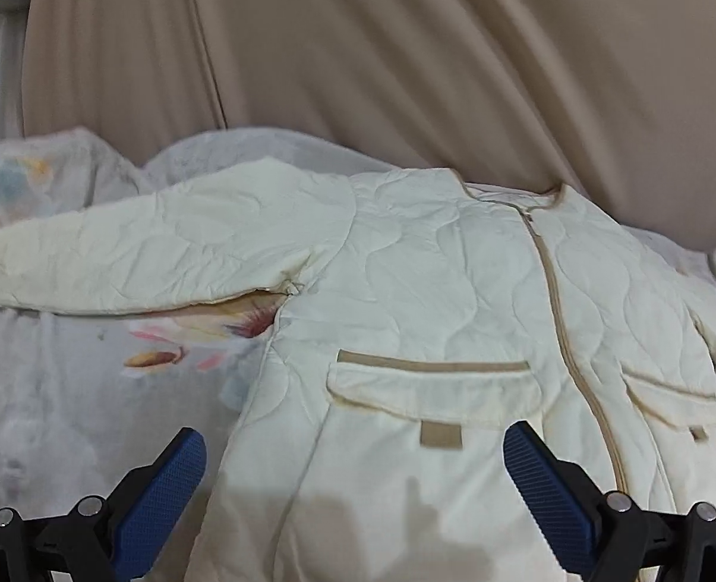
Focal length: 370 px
700 millimeters: is the cream quilted jacket at (412,302) farther than that from the camera? Reply YES or NO. Answer: NO
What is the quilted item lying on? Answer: It is lying on a pale grey cloth with a floral print.
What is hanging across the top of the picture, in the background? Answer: It is a plain brown-beige piece of fabric that looks like a curtain.
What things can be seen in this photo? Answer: A cream jacket, a floral cloth, beige fabric and gripper fingers.
The spot at (427,483) and the spot at (324,97): which one is nearer to the camera? Answer in a sentence. Answer: The nearer one is the spot at (427,483).
